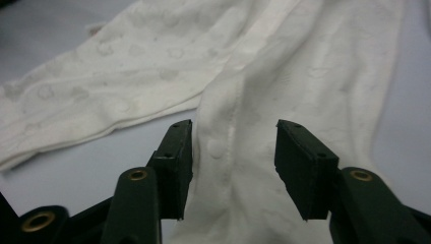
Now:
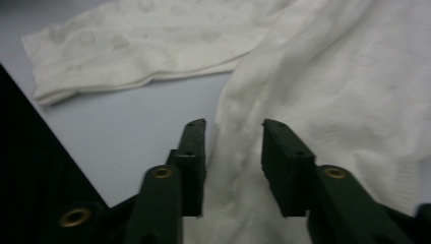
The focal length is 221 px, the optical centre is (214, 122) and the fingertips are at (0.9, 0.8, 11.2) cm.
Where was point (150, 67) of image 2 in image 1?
[112, 115]
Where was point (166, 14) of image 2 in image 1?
[124, 56]
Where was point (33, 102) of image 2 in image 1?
out of view
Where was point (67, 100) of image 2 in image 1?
[28, 161]
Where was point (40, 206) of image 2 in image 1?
out of view
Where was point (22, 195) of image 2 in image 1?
out of view
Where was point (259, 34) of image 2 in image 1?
[217, 66]
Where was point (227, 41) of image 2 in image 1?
[186, 78]
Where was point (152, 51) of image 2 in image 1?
[113, 99]
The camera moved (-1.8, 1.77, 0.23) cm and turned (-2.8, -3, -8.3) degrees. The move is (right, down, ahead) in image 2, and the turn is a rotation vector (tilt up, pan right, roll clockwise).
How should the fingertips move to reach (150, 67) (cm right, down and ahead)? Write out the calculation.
In image 1: (112, 115)
Lens distortion: small
Without the rotation = (112, 115) rotated by (2.8, 3, 8.3) degrees = (128, 91)
Shift in y = 91 - 67 = 24 px
Pixels from centre = 91 - 122 = -31 px
Depth = (focal length * move down - pixels from centre * move ahead) / shift = (221 * 1.77 - (-31) * 0.23) / 24 = (391.17 - (-7.13)) / 24 = 398.3 / 24 = 16.6 cm
Right of the camera = (x - centre x) * depth / focal length = (150 - 214) * 16.6 / 221 = -4.8 cm
Down from the camera = (y - centre y) * depth / focal length = (67 - 122) * 16.6 / 221 = -4.1 cm
From the fingertips = (right, down, depth) - fingertips = (-4.8, -4.1, 16.6) - (0.9, 0.8, 11.2) = (-5.7, -4.9, 5.4) cm
Would closing now pinch that exact spot? no
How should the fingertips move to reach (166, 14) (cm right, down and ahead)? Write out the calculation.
In image 1: (124, 56)
Lens distortion: small
Without the rotation = (124, 56) rotated by (2.8, 3, 8.3) degrees = (147, 34)
Shift in y = 34 - 14 = 20 px
Pixels from centre = 34 - 122 = -88 px
Depth = (focal length * move down - pixels from centre * move ahead) / shift = (221 * 1.77 - (-88) * 0.23) / 20 = (391.17 - (-20.24)) / 20 = 411.41 / 20 = 20.6 cm
Right of the camera = (x - centre x) * depth / focal length = (166 - 214) * 20.6 / 221 = -4.5 cm
Down from the camera = (y - centre y) * depth / focal length = (14 - 122) * 20.6 / 221 = -10.1 cm
From the fingertips = (right, down, depth) - fingertips = (-4.5, -10.1, 20.6) - (0.9, 0.8, 11.2) = (-5.4, -10.9, 9.4) cm
Would closing now pinch that exact spot? no
